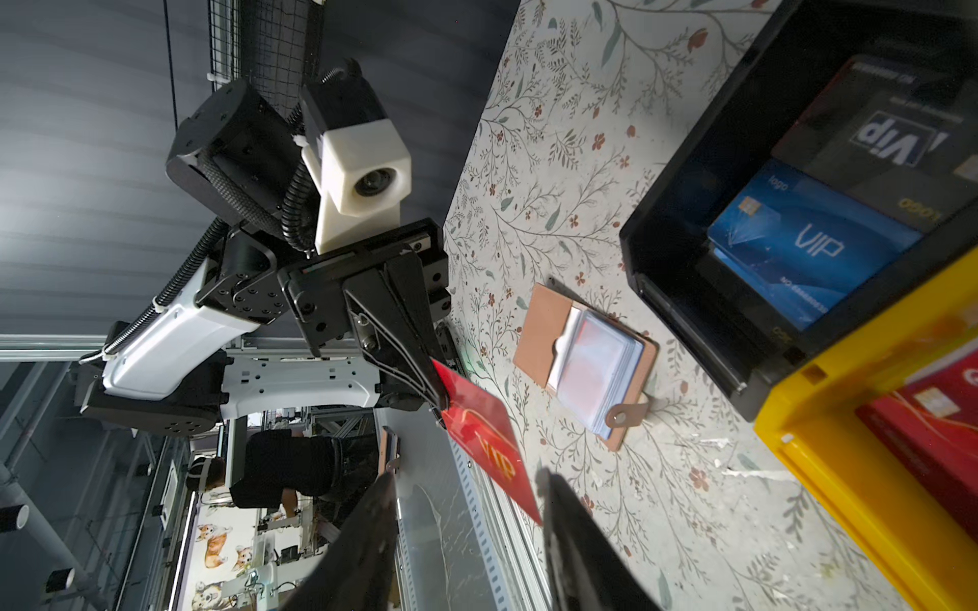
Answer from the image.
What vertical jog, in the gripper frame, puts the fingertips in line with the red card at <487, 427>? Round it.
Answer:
Move 1 inch down.
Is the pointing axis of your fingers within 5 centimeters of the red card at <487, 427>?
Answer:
Yes.
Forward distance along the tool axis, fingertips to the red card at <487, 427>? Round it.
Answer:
Something like 2 inches.
